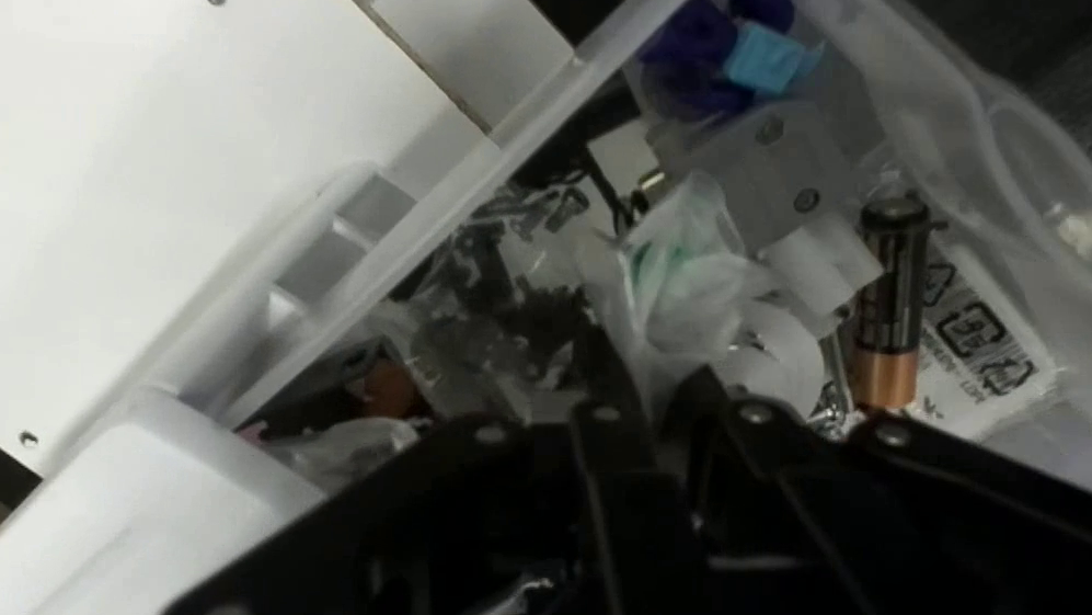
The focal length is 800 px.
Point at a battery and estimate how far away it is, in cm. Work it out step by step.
Position in the image: (888, 303)
Opposite edges: (857, 301), (922, 306)
Apparent size = sqrt((922 - 857)^2 + (306 - 301)^2) = 65 px
True size ≈ 1.4 cm
Distance from the camera = focal length * true size / apparent size = 800 * 1.4 / 65 = 17.2 cm
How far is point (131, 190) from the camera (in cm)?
33.8
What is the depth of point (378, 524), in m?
0.10
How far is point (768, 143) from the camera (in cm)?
17.0
